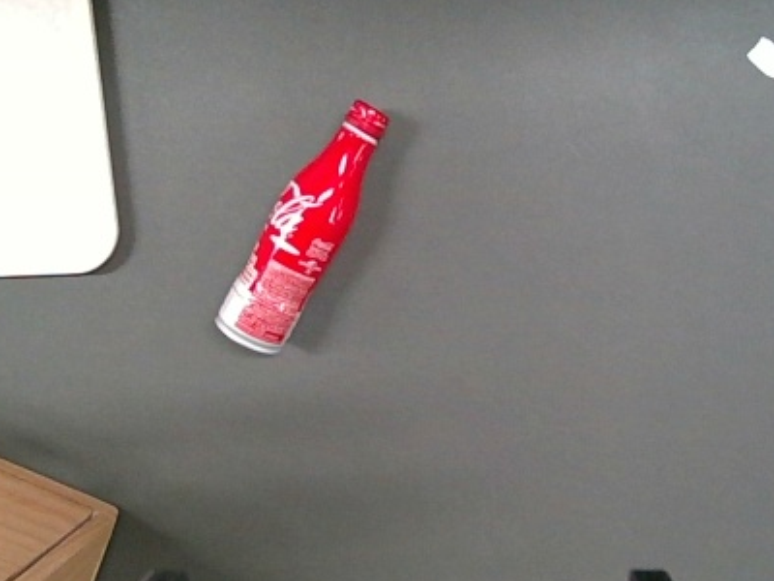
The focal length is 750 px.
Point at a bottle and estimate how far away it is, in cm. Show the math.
Pixel: (312, 215)
Endpoints: (244, 343), (371, 106)
Span in the image = sqrt((371 - 244)^2 + (343 - 106)^2) = 269 px
Real span: about 18.5 cm
Distance from the camera = focal length * real span / span in the image = 750 * 18.5 / 269 = 51.6 cm
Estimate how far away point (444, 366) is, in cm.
57.3
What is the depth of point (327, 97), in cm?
54.0
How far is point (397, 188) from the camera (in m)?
0.55
